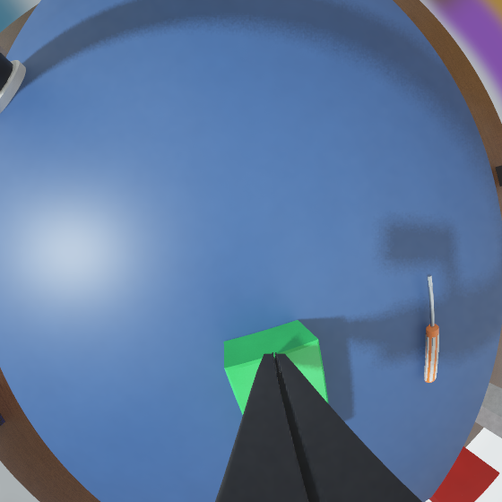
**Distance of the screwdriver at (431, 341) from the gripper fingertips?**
approximately 7.0 inches

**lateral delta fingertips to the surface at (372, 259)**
3.3 inches right

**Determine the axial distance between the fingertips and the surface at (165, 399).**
approximately 1.3 inches

